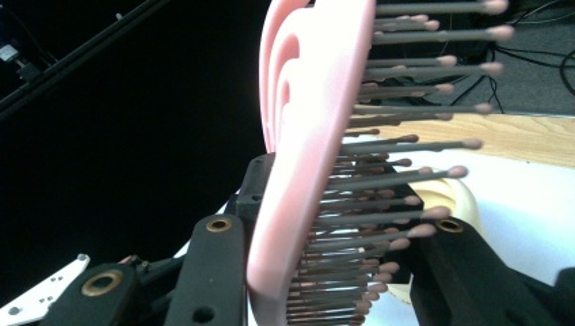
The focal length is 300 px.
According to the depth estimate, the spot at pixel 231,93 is 46.0 inches from the camera.
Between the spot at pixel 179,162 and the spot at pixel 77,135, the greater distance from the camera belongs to the spot at pixel 179,162.
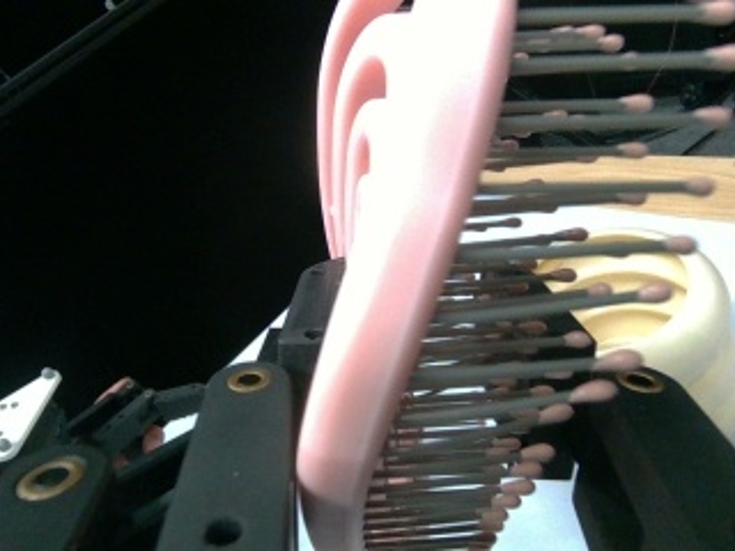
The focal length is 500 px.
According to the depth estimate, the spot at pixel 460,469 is 3.0 inches from the camera.
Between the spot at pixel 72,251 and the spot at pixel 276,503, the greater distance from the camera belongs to the spot at pixel 72,251.
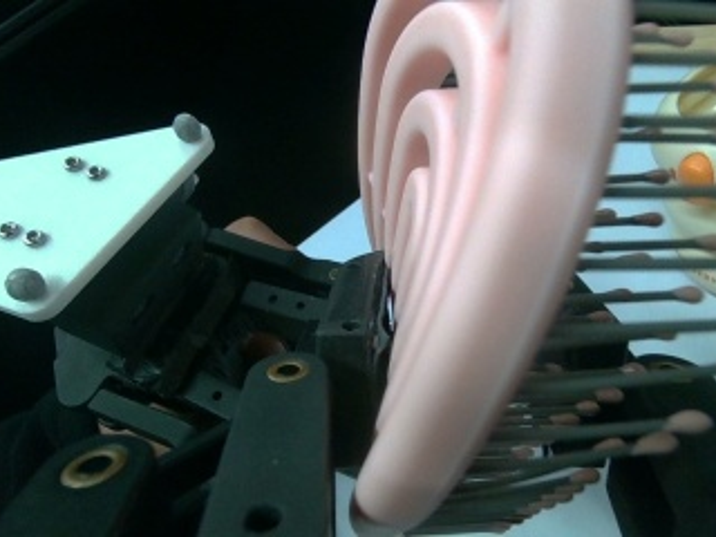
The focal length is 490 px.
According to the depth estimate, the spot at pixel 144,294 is 5.9 inches from the camera.
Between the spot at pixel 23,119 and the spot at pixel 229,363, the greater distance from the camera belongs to the spot at pixel 23,119.
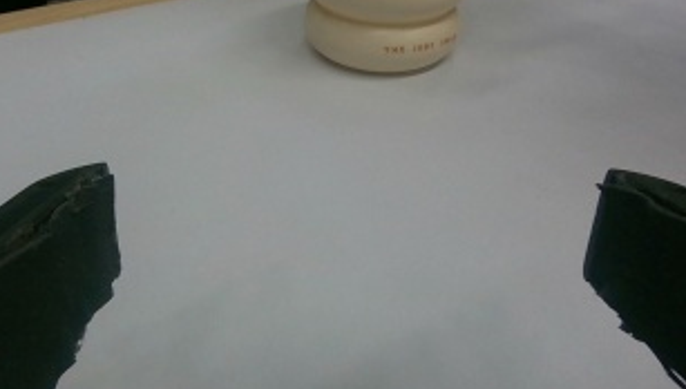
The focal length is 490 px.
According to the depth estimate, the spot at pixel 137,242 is 7.7 inches from the camera.
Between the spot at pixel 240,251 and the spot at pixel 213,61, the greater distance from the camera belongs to the spot at pixel 213,61.
